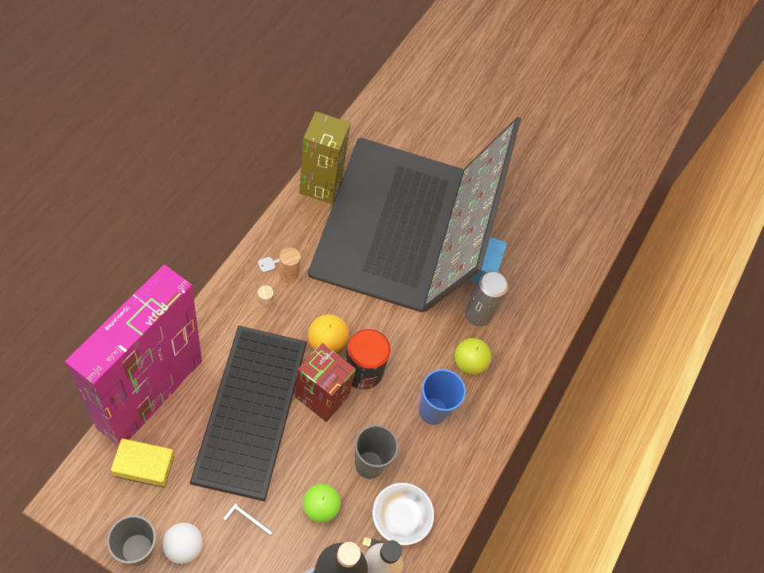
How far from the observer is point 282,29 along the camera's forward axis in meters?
3.002

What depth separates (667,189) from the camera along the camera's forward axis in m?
2.891

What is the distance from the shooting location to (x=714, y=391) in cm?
257.4

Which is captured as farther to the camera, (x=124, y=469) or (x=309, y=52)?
(x=309, y=52)

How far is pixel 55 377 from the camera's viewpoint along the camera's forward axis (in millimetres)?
2349

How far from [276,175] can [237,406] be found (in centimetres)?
128.3

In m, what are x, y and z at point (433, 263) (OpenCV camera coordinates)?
(0.101, -0.046, 1.761)

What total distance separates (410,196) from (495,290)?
322mm

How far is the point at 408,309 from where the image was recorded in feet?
5.641

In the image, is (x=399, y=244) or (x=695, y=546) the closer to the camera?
(x=399, y=244)

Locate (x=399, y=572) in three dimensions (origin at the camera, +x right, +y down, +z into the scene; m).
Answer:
(0.027, 0.431, 1.350)

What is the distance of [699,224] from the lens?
182.8cm

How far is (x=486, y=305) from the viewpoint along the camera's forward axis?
163.6 cm

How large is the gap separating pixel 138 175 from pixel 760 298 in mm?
1918

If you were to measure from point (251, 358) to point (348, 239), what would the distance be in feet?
1.034

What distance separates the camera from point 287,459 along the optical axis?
1.555 metres

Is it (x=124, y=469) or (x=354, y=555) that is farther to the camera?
(x=124, y=469)
